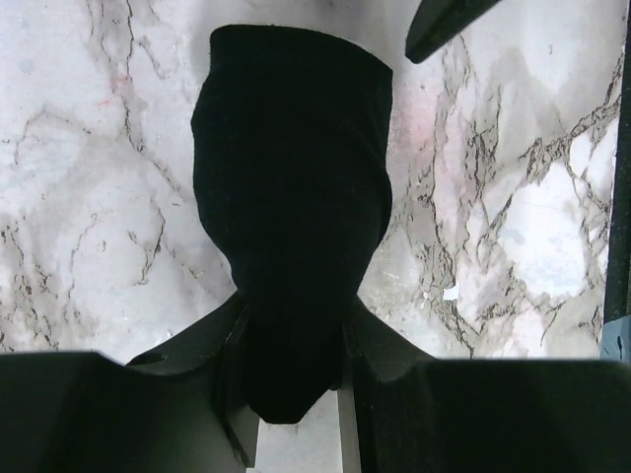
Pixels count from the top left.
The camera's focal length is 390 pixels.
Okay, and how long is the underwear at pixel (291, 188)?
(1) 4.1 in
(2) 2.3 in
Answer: 1
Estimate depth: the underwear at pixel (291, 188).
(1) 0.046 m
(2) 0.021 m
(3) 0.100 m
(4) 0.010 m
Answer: 3
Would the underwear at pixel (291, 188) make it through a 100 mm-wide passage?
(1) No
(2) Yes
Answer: 2
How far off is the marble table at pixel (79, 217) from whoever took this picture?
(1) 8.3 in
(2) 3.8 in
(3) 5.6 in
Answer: 3
